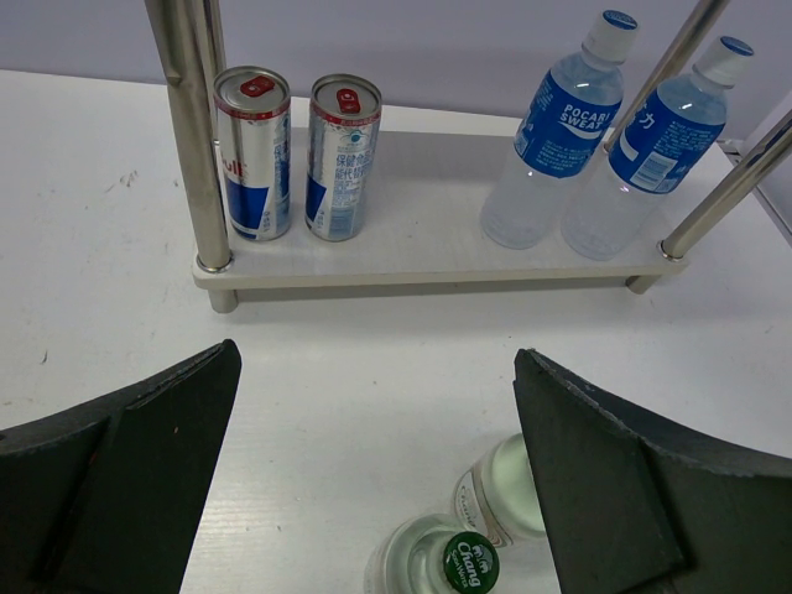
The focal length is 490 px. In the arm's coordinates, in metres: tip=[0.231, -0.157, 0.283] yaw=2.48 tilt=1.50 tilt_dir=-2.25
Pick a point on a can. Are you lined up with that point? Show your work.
Can: at (251, 93)
Going straight down, the gripper lands at: (310, 525)
Error right in the image ≈ -0.080 m
Error up in the image ≈ 0.232 m
Image right, in the arm's axes = (cos(yaw), sin(yaw)) = (cos(2.48), sin(2.48)) = (-0.789, 0.614)
Image up, in the arm's axes = (-sin(yaw), cos(yaw)) = (-0.614, -0.789)
Move = error right × image right + error up × image up = -0.080 × (-0.789, 0.614) + 0.232 × (-0.614, -0.789) = (-0.079, -0.232) m
Target = tip + move = (0.231, -0.157) + (-0.079, -0.232) = (0.152, -0.389) m
Length of the move = √((-0.079)² + (-0.232)²) = 0.245 m
Lined up (within 0.02 m)? 0.245 ≥ 0.02, so no
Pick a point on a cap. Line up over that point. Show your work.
Cap: at (611, 36)
Going straight down, the gripper lands at: (310, 525)
Error right in the image ≈ 0.152 m
Error up in the image ≈ 0.263 m
Image right, in the arm's axes = (cos(yaw), sin(yaw)) = (cos(2.48), sin(2.48)) = (-0.789, 0.614)
Image up, in the arm's axes = (-sin(yaw), cos(yaw)) = (-0.614, -0.789)
Move = error right × image right + error up × image up = 0.152 × (-0.789, 0.614) + 0.263 × (-0.614, -0.789) = (-0.281, -0.114) m
Target = tip + move = (0.231, -0.157) + (-0.281, -0.114) = (-0.050, -0.271) m
Length of the move = √((-0.281)² + (-0.114)²) = 0.303 m
Lined up before moving (within 0.02 m)? 0.303 ≥ 0.02, so no
